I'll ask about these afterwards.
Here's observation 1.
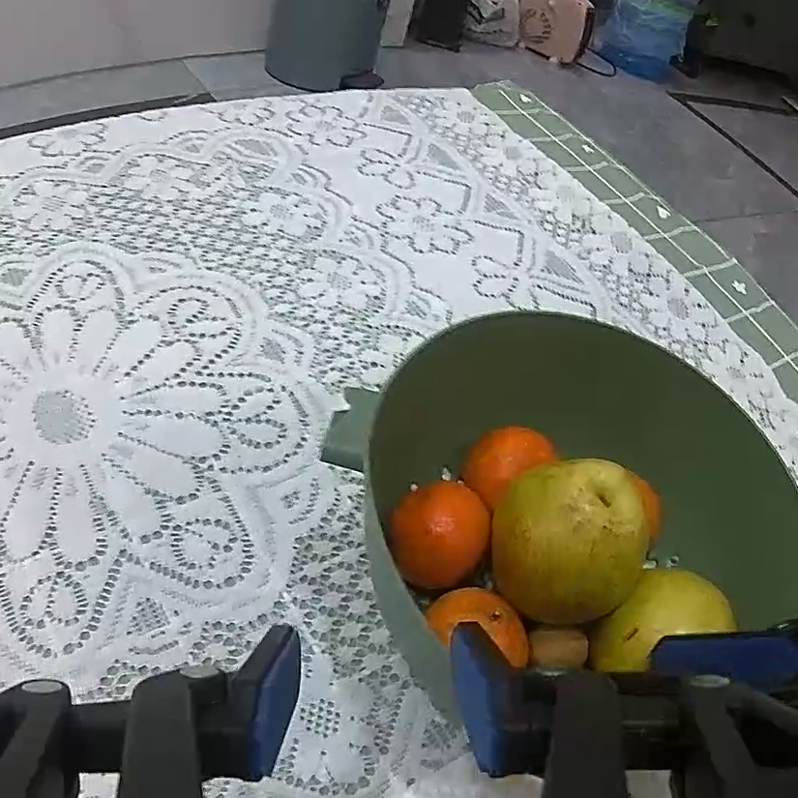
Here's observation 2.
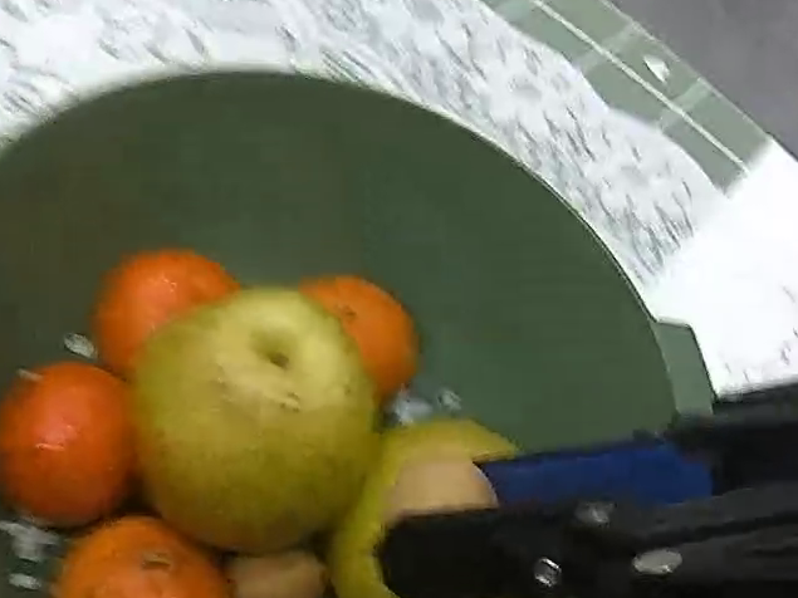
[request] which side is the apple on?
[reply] left
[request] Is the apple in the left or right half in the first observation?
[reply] right
